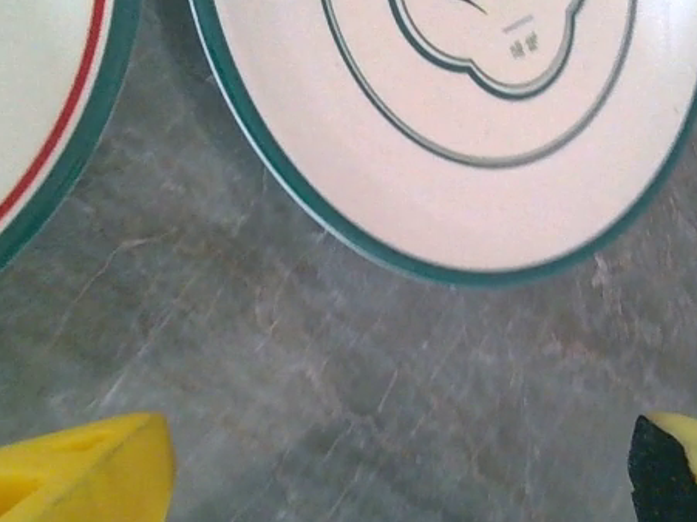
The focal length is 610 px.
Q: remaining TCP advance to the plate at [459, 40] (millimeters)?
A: 111 mm or so.
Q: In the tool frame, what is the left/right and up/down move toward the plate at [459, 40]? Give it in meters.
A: It's 0.018 m right and 0.043 m up in the gripper's frame.
